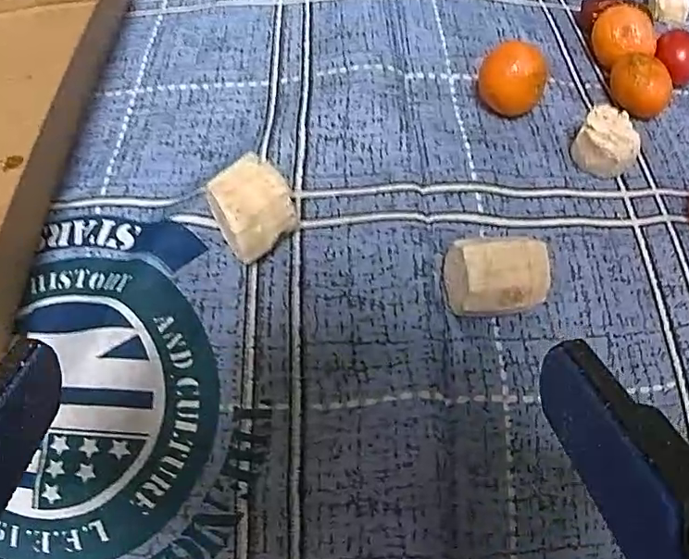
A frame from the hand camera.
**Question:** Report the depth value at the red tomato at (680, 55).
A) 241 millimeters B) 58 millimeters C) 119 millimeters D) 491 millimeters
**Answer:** A

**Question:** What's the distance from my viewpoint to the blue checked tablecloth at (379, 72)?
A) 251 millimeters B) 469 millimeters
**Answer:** A

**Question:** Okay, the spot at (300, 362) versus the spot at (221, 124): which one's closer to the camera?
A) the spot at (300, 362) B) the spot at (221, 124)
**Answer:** A

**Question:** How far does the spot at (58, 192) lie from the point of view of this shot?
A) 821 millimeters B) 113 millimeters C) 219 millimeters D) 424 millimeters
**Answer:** C

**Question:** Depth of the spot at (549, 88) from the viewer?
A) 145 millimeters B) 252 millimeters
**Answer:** B

